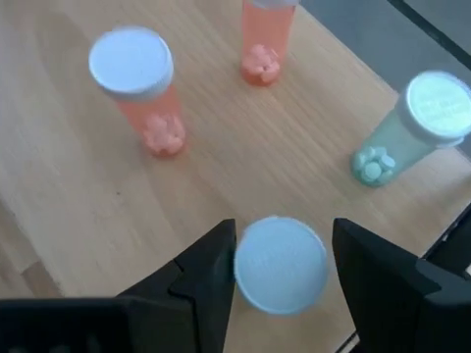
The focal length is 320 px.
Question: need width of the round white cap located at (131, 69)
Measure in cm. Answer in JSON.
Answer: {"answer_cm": 2.6}

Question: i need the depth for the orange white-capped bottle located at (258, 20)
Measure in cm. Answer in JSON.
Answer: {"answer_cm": 13.6}

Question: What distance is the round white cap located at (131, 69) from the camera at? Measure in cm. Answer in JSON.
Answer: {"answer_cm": 10.3}

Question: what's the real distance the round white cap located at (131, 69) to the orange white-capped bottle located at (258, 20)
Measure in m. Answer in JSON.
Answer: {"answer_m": 0.062}

